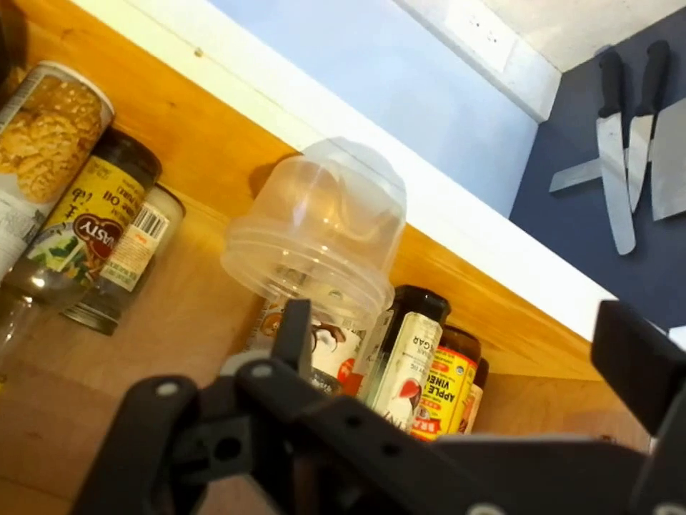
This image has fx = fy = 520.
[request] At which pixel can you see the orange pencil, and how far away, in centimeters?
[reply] I can't answer that: there isn't an orange pencil in the photo.
[request] Estimate the camera's range to the point at column 181, row 63. Answer in centimeters. Roughly is fine. Reply in plain English.
[reply] The depth of the point at column 181, row 63 is 31 cm.
[request] Find the small barcoded jar and give the pixel.
[reply] column 138, row 250
[request] Depth estimate for the white-labelled bottle at column 406, row 365, please. Answer in centimeters. Roughly is fine. Reply in plain English.
[reply] In this image, the depth of the white-labelled bottle at column 406, row 365 is roughly 44 cm.
[request] how far behind the point at column 128, row 151, depth-wise, is the yellow-and-red vinegar bottle at column 442, row 393 in centimeters? Roughly is fine. Reply in plain English.
[reply] Subtracting the depth of the point at column 128, row 151 from that of the yellow-and-red vinegar bottle at column 442, row 393 gives 9 cm.
